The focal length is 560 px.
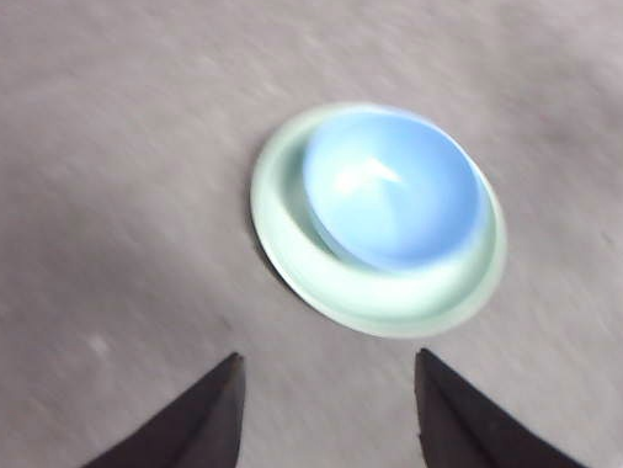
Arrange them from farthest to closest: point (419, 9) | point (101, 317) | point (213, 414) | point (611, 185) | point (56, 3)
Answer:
point (419, 9), point (611, 185), point (56, 3), point (101, 317), point (213, 414)

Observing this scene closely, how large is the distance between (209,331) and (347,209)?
14.6 cm

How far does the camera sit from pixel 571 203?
50.7 cm

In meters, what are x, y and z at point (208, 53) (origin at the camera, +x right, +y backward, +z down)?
(-0.090, -0.494, -0.158)

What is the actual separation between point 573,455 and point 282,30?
431mm

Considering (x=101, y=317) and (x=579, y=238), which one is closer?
(x=101, y=317)

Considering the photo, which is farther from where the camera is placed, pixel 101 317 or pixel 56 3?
pixel 56 3

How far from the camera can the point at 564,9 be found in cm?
63.8

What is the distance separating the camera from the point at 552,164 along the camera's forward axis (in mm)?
525

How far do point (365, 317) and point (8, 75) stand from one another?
0.328m

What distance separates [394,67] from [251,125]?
0.162m

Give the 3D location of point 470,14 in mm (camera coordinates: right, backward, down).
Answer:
(171, -597, -236)

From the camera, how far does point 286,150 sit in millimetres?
443

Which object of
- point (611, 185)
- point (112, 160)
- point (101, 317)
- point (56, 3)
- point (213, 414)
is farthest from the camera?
point (611, 185)

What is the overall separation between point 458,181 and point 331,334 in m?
0.156

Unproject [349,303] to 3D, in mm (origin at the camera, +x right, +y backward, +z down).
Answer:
(27, -406, 51)

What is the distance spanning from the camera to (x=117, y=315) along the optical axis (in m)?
0.374

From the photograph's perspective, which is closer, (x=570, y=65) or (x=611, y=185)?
(x=611, y=185)

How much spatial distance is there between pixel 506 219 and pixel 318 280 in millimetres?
187

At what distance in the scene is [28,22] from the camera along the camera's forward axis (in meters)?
0.466

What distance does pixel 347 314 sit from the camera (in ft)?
1.291

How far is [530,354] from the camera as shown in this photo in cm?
42.8

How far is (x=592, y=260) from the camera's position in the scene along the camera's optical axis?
0.483 metres
